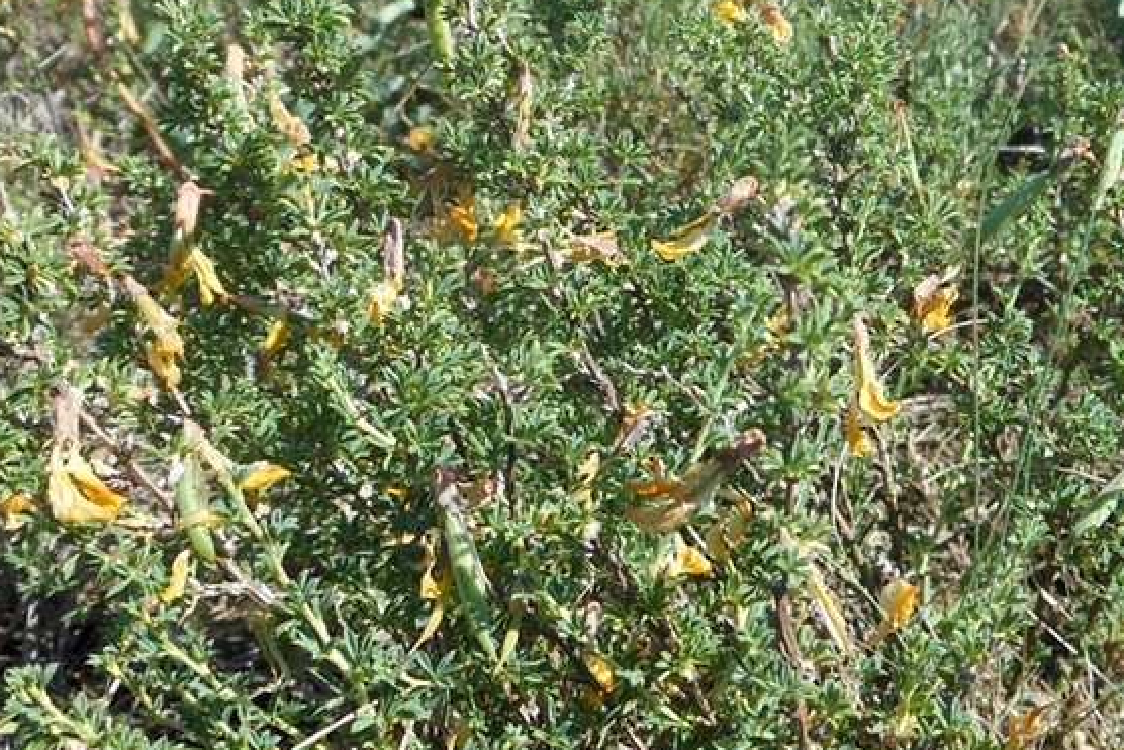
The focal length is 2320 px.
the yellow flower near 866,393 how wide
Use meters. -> Approx. 0.008 meters.
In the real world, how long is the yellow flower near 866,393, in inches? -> Approx. 0.9 inches.
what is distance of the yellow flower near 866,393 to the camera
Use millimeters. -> Approx. 393 millimeters.
